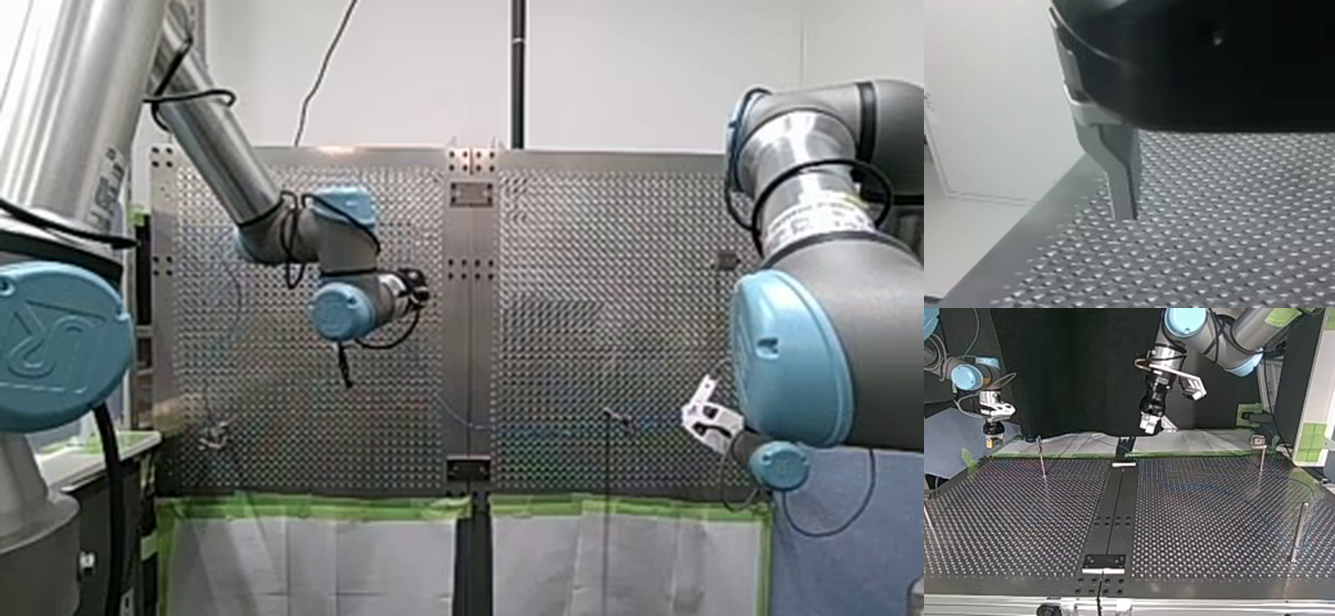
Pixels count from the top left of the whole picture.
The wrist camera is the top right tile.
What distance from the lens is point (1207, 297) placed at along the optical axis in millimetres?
503

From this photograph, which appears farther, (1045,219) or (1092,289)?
(1045,219)

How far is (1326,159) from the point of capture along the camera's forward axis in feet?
2.291

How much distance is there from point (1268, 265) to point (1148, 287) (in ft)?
0.365

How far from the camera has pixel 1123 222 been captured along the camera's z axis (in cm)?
62.2

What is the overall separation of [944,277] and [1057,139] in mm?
518

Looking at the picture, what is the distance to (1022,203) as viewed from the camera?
2.031m

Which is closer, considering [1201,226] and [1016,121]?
[1201,226]

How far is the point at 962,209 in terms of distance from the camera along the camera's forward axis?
6.921 feet

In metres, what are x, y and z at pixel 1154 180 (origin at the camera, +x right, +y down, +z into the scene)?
(0.030, 0.031, 0.695)

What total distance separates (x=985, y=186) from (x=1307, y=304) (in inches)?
67.58

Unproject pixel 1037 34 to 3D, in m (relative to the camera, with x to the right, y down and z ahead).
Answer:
(-0.246, -0.326, 1.678)

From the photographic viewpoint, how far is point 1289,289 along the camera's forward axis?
1.633 feet

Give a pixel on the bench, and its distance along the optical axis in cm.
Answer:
[1322, 304], 47.6 cm

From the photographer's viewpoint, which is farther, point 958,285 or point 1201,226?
point 1201,226

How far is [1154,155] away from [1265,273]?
0.271 metres

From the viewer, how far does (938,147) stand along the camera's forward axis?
6.767 feet

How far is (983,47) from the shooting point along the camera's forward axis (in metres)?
1.774
